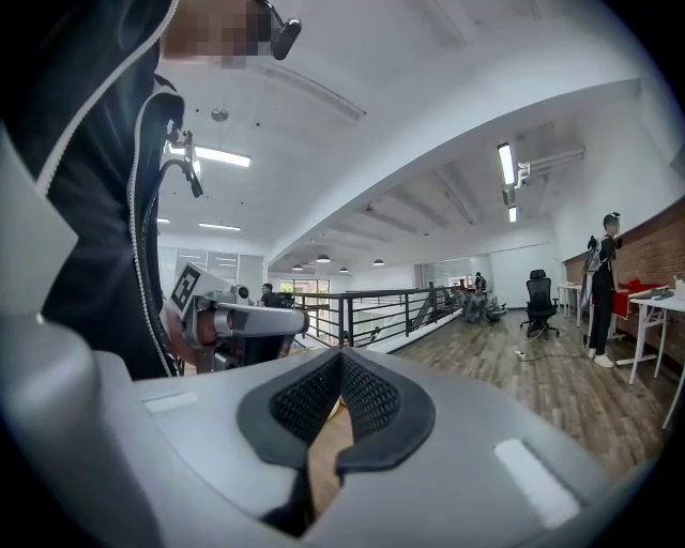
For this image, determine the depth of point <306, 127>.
6.9 feet.
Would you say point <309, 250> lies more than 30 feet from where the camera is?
No.
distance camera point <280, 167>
9.8 feet.
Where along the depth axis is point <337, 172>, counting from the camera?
7.5 feet.
